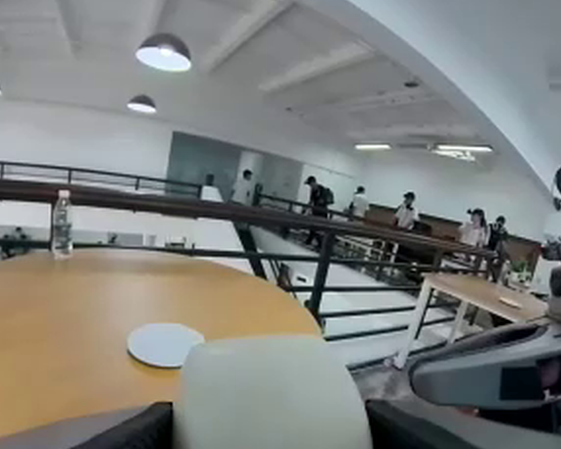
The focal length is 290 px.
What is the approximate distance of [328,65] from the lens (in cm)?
498.9

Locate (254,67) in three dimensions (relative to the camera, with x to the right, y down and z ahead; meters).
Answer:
(-0.539, -3.370, 6.003)

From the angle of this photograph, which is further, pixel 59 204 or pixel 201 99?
pixel 201 99

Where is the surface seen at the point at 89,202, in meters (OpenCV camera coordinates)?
(-0.731, -0.096, 1.015)

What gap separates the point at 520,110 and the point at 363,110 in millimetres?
4117

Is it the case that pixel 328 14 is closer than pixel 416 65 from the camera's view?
Yes

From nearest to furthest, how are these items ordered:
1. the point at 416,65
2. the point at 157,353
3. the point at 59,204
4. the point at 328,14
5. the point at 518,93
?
the point at 157,353, the point at 59,204, the point at 328,14, the point at 416,65, the point at 518,93

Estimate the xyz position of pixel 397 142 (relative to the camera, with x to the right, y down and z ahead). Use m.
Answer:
(2.843, -2.044, 6.961)

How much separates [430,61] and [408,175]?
5852mm

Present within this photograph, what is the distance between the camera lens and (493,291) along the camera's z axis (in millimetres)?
1898

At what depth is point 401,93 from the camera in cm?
524.2

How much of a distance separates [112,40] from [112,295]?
606.4cm

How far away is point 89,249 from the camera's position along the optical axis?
99.4cm

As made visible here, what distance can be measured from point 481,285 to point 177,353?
7.689ft

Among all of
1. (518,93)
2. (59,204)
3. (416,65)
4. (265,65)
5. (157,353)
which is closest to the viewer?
(157,353)

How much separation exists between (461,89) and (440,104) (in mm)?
3723

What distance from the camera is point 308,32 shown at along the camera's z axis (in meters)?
4.371

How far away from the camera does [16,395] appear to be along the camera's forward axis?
287 mm

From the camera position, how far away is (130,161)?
627.9cm

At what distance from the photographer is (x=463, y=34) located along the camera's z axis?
6.493 ft

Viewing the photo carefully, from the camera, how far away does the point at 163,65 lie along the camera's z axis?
264.8 centimetres

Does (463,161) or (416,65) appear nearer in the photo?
(416,65)

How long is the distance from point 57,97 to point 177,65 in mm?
4542
